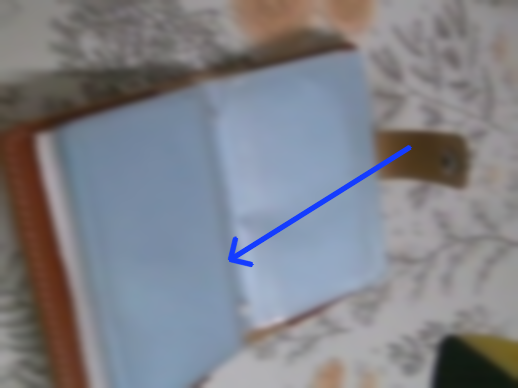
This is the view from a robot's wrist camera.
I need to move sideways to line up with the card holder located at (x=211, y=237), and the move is 0.5 in to the right.
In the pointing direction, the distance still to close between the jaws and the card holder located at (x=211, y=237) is 4.0 in.
